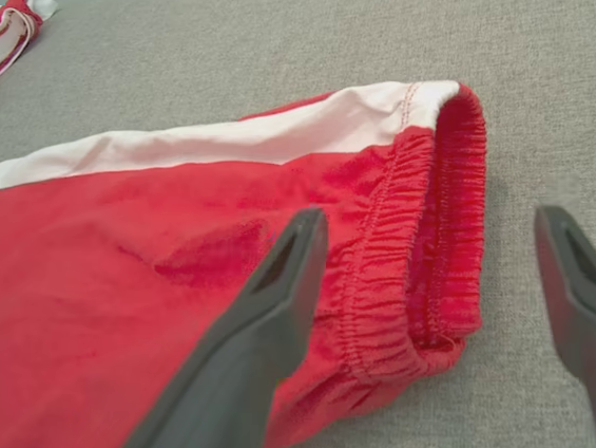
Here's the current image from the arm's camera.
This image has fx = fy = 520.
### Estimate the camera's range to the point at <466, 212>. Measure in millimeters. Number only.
170

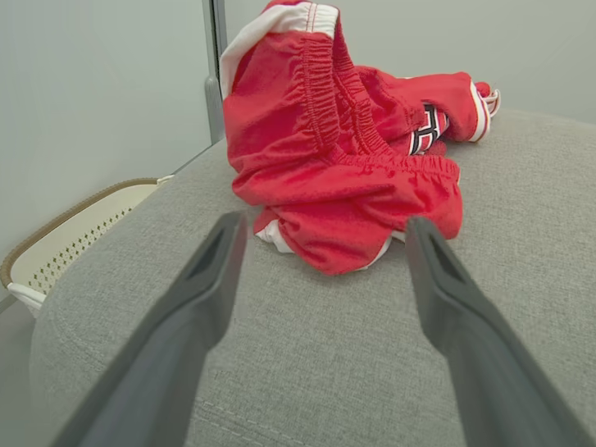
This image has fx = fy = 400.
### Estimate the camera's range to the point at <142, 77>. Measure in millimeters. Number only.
720

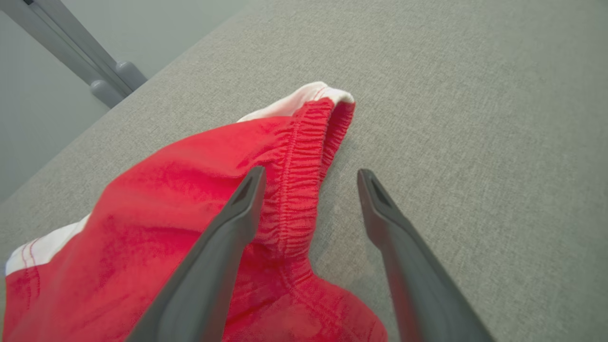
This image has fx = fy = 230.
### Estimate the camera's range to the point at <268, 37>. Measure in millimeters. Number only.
258

